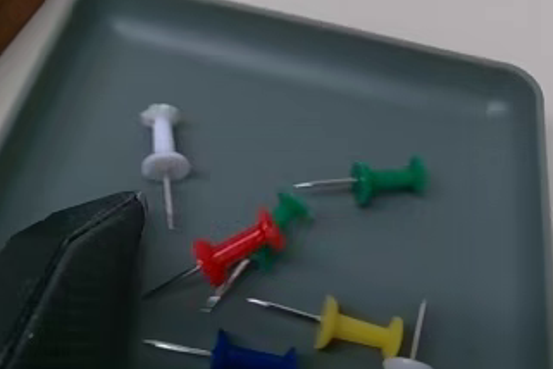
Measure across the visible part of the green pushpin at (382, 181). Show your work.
True size ≈ 2.6 cm
Edge pixels: (304, 189), (425, 178)
Size in the image = √((425 − 304)² + (189 − 178)²) = 121 px
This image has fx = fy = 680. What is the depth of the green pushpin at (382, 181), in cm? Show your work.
Distance from the camera = focal length × true size ÷ size in the image = 680 × 2.6 ÷ 121 = 14.6 cm
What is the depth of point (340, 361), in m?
0.118
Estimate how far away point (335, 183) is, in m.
0.138
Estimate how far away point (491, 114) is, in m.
0.156
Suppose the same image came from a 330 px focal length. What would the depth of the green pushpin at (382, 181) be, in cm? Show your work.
Distance from the camera = focal length × true size ÷ size in the image = 330 × 2.6 ÷ 121 = 7.1 cm
